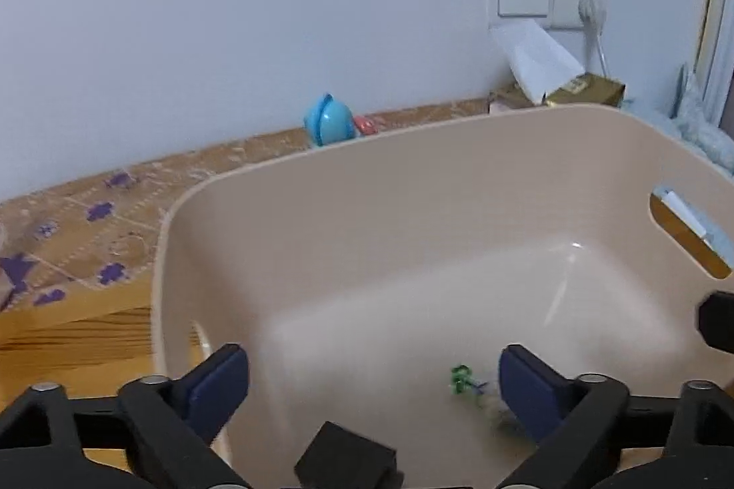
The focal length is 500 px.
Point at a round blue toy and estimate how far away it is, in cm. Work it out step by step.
Position in the image: (329, 120)
Opposite edges: (305, 126), (351, 113)
Size in pixels = sqrt((351 - 305)^2 + (126 - 113)^2) = 48 px
True size: about 4.4 cm
Distance = focal length * true size / size in pixels = 500 * 4.4 / 48 = 45.8 cm
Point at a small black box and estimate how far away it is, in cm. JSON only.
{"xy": [341, 460], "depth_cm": 21.6}
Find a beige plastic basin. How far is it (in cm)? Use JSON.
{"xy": [363, 268], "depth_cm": 32.4}
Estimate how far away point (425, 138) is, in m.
0.284
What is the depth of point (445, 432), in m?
0.257
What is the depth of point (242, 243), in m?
0.278
